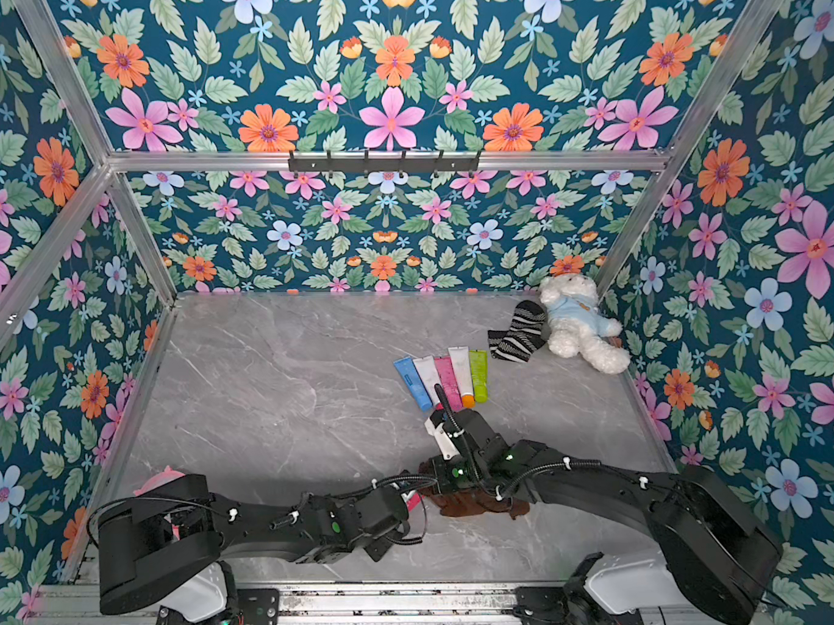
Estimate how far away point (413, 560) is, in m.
0.806
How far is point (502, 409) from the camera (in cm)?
99.9
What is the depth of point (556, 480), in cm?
57.0
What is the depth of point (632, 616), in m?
0.743
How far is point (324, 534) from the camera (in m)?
0.595
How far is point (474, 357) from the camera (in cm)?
108.0
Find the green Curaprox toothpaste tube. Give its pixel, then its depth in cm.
(479, 358), 108.0 cm
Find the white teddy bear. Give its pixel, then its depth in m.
(578, 328), 1.044 m
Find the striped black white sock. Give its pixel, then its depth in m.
(529, 329), 1.119 m
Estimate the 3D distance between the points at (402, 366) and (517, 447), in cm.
42.3
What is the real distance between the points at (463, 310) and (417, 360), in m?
0.221
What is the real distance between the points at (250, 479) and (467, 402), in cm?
49.3
